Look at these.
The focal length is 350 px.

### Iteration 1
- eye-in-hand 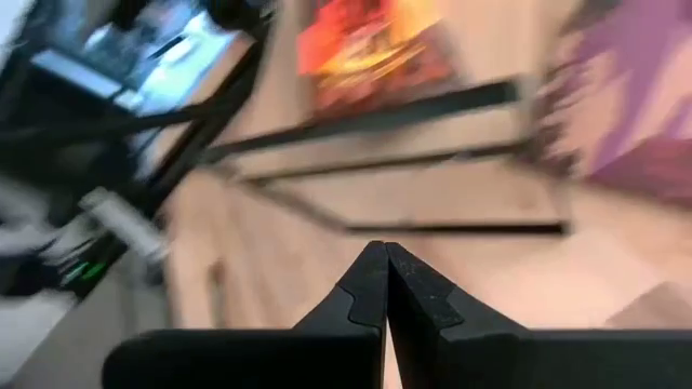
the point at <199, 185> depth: 580 mm
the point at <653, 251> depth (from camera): 222 mm

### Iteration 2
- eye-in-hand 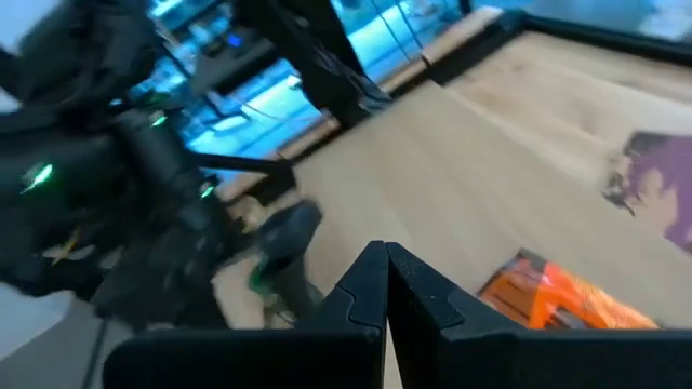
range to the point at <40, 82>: 218 mm
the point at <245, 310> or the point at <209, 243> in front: the point at <209, 243>
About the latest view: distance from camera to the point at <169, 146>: 236 mm
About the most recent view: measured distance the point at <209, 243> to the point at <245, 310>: 323 mm
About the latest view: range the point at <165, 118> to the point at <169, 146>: 21 mm
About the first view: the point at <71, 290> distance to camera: 677 mm
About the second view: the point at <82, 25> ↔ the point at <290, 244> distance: 186 mm
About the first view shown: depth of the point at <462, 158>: 321 mm
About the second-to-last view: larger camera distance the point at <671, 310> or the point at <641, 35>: the point at <641, 35>
